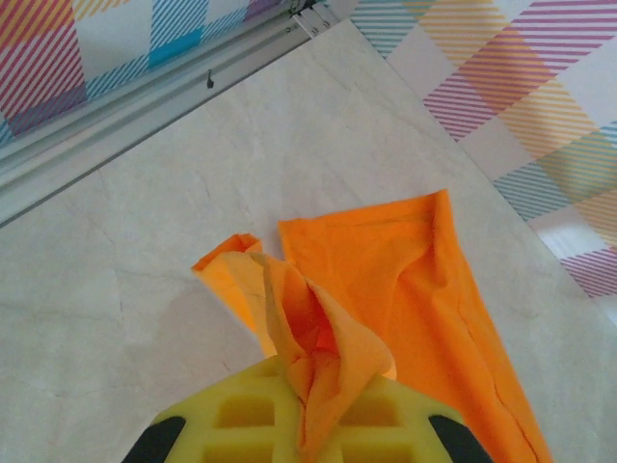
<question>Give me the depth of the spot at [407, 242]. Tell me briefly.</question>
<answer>49.3 centimeters from the camera.</answer>
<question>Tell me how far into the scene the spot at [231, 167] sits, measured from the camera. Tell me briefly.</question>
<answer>The spot at [231, 167] sits about 43.9 centimeters away.</answer>
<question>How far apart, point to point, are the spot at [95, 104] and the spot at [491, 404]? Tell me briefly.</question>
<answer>approx 57.3 centimeters</answer>
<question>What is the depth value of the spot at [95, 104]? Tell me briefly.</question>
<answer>42.5 centimeters, roughly.</answer>
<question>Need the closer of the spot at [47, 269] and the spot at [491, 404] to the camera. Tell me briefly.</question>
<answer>That would be the spot at [47, 269].</answer>
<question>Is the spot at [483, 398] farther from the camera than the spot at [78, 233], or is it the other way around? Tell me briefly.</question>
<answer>The spot at [483, 398] is the more distant one.</answer>
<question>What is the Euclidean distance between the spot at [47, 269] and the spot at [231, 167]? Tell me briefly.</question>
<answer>Somewhere around 21.0 centimeters.</answer>
